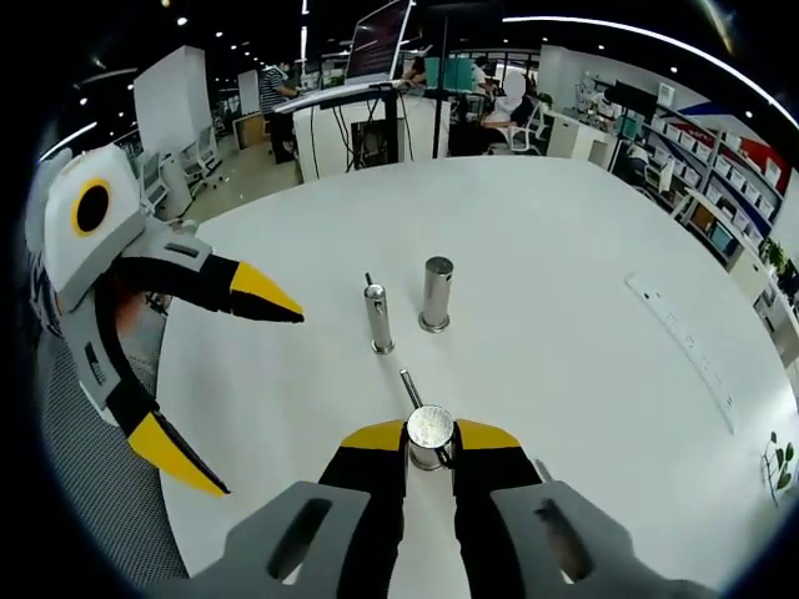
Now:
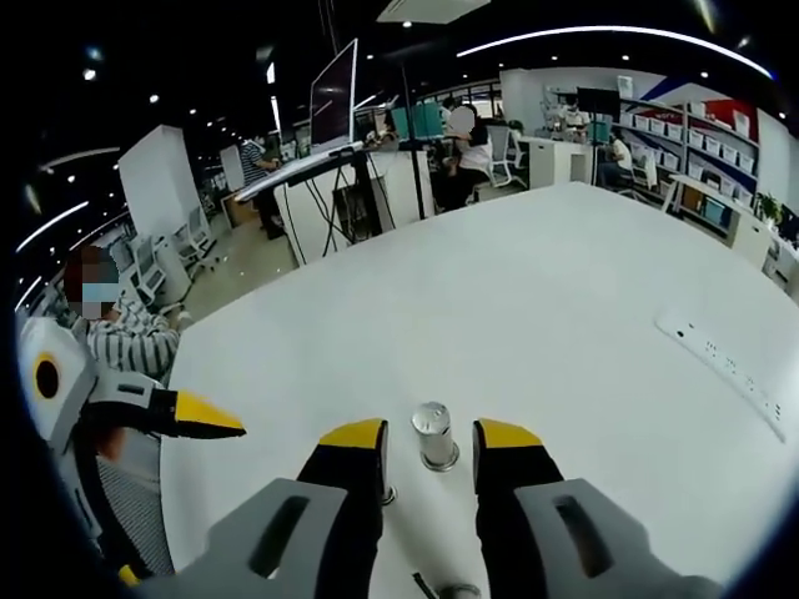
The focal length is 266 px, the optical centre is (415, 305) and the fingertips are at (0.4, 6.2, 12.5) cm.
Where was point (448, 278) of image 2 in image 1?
[457, 206]
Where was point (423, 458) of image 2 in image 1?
[420, 319]
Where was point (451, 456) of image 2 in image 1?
[443, 320]
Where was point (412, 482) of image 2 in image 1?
[410, 340]
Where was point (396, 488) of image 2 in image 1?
[395, 340]
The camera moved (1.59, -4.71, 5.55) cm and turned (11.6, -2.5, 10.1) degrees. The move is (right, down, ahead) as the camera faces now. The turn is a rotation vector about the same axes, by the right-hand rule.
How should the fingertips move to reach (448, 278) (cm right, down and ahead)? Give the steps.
Same point in image 1: (457, 206)
Lens distortion: too large to triangulate
Depth by eye ~ 33.7 cm
Right of the camera = (x - centre x) * depth / focal length = (448 - 415) * 33.7 / 266 = 4.2 cm
Down from the camera = (y - centre y) * depth / focal length = (278 - 305) * 33.7 / 266 = -3.4 cm
Offset = (right, down, depth) - fingertips = (4.2, -3.4, 33.7) - (0.4, 6.2, 12.5) = (3.8, -9.6, 21.2) cm
Is that point where the fingertips would close? no
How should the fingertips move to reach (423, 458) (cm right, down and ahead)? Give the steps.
Same point in image 1: (420, 319)
Lens distortion: too large to triangulate
Depth by eye ~ 15.9 cm
Right of the camera ~ 0.6 cm
Down from the camera ~ 10.4 cm
Offset = (right, down, depth) - fingertips = (0.6, 10.4, 15.9) - (0.4, 6.2, 12.5) = (0.2, 4.2, 3.4) cm
Is that point where the fingertips would close? no
